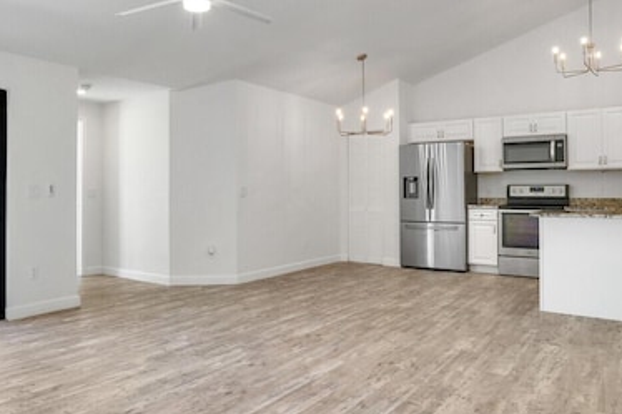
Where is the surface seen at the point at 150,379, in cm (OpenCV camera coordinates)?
(-101, 108, 316)

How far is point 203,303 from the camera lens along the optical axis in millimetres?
5473

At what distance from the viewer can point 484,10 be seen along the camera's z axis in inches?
264

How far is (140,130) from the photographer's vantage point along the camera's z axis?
6907 millimetres

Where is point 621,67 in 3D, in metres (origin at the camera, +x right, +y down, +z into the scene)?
(3.65, -1.68, 6.79)

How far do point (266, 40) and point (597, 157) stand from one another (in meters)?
4.65

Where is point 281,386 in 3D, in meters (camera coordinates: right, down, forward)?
(-0.19, 1.08, 3.15)

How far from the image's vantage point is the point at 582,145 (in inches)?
293

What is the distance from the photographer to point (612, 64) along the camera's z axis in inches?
301

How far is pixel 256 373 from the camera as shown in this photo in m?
3.37

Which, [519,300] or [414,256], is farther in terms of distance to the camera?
[414,256]

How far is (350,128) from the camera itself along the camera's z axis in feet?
29.4

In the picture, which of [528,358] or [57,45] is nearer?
[528,358]

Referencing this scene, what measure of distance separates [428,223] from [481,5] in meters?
3.09

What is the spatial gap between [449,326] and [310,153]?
4.04m

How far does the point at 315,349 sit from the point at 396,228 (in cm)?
475

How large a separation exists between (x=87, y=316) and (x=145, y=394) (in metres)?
2.20

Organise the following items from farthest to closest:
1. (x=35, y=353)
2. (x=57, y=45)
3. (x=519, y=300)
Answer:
(x=519, y=300) > (x=57, y=45) > (x=35, y=353)

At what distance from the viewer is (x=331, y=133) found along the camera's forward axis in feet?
28.5

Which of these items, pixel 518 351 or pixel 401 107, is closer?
pixel 518 351

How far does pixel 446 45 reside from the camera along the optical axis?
7.52 metres

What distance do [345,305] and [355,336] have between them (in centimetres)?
120

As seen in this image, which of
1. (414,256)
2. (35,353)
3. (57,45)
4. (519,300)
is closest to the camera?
(35,353)
